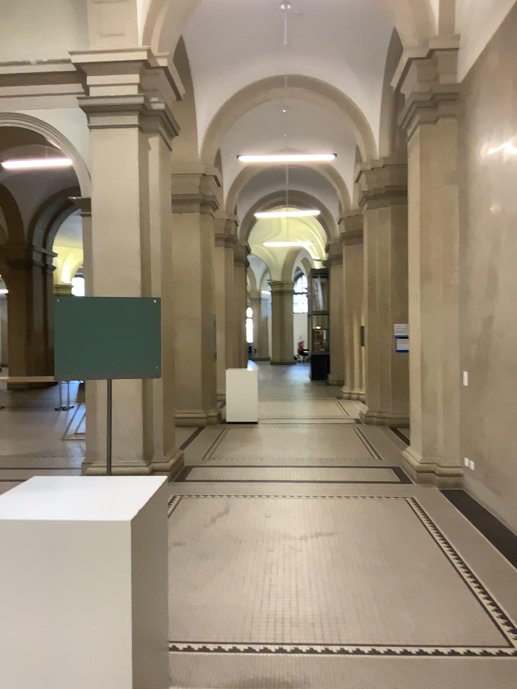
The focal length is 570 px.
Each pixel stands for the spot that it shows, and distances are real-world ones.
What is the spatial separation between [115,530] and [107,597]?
23 centimetres

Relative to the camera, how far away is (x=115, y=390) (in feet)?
9.25

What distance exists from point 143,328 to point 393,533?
286cm

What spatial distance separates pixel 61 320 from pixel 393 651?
91.0 inches

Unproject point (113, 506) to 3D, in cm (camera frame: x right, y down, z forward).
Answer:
(-52, 61, 208)

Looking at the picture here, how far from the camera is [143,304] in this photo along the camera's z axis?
9.42ft

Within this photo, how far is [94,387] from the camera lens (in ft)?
9.09

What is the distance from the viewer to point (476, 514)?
4.92m

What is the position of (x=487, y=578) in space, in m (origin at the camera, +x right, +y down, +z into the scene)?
(1.49, 1.57, 3.71)

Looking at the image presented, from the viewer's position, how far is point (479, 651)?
9.37 ft

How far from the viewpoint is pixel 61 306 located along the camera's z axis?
2.75 metres

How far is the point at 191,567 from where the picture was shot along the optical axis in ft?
12.9

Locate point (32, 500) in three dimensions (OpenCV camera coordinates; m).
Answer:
(-0.83, 0.60, 2.12)

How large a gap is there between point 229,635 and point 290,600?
529 millimetres

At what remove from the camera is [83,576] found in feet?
6.43

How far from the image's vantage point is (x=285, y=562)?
4016mm
